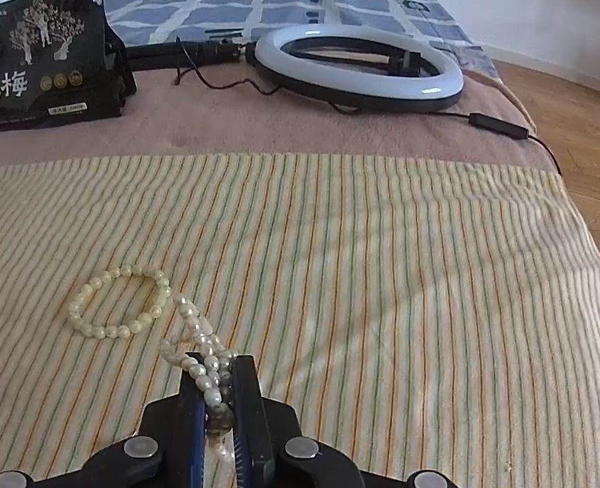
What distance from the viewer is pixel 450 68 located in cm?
45.6

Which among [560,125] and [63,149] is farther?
[560,125]

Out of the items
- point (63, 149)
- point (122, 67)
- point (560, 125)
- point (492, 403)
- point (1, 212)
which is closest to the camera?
point (492, 403)

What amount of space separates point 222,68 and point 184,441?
1.603ft

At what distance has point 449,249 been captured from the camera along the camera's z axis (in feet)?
0.925

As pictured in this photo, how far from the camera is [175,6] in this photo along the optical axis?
745mm

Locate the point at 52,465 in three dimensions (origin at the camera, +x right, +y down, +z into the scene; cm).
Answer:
(-12.1, 11.6, 16.7)

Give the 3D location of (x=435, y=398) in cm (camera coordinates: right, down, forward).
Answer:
(7.6, 8.1, 21.1)

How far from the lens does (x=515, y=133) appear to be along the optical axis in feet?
1.329

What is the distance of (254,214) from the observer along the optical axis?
11.70 inches

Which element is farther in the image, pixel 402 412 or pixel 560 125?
pixel 560 125

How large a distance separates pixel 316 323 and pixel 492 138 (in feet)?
0.964

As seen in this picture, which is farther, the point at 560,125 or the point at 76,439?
the point at 560,125

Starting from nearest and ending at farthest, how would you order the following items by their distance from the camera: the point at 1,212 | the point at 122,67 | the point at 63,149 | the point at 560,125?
1. the point at 1,212
2. the point at 63,149
3. the point at 122,67
4. the point at 560,125

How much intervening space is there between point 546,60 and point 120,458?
6.343ft

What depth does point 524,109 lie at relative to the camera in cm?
48.0

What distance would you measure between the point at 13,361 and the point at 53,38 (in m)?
0.338

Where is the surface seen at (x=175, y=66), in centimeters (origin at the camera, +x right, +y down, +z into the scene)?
(-14.9, -22.7, 48.5)

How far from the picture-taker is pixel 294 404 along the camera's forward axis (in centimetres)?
20.6

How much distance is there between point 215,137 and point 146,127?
3.00 inches

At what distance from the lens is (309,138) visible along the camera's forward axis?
0.376m

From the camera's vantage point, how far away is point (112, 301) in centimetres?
23.9

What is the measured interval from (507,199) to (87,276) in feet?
1.070
